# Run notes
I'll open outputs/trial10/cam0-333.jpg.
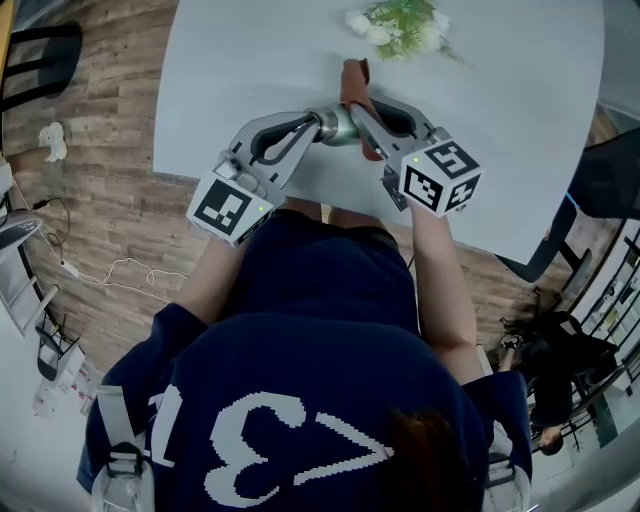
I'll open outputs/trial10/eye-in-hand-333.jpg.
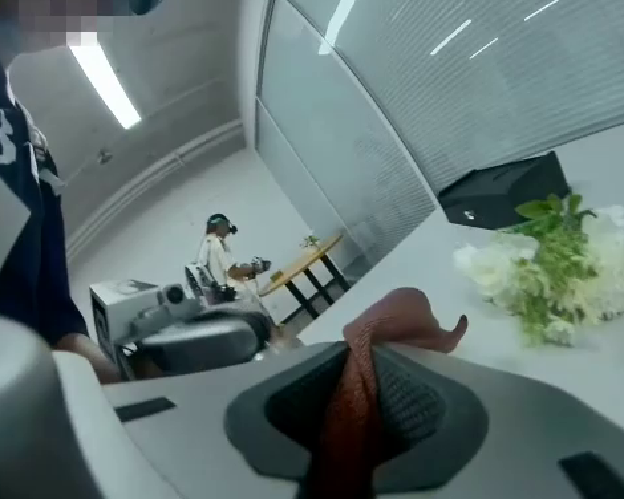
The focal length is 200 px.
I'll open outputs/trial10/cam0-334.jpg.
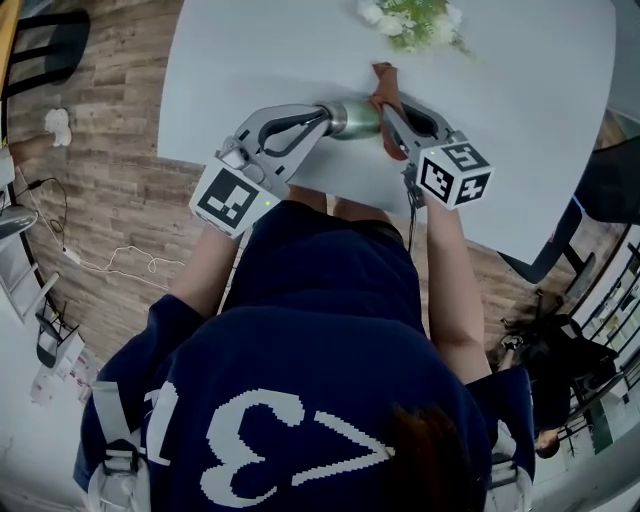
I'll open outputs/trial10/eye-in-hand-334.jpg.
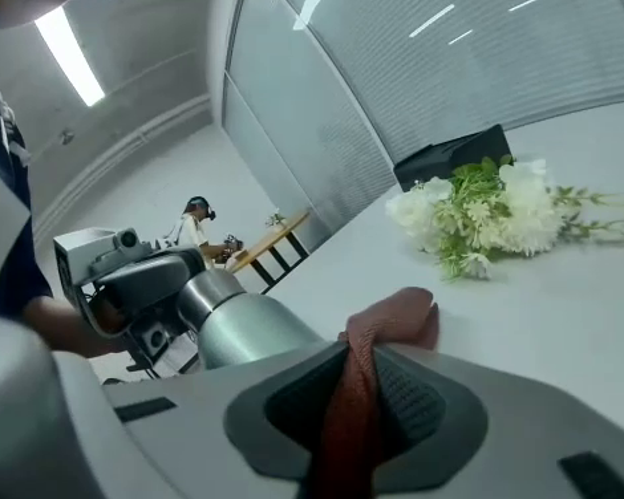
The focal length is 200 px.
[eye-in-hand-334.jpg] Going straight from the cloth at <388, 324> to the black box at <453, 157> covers 0.286 meters.
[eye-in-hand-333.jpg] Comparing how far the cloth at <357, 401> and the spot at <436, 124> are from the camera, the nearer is the cloth at <357, 401>.
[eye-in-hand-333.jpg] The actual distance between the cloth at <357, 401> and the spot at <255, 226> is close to 2.956 meters.
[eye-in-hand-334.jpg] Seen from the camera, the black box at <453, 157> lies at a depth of 0.240 meters.
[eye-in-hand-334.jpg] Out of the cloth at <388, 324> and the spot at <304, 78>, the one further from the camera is the spot at <304, 78>.
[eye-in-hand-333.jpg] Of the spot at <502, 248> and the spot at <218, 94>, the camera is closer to the spot at <502, 248>.
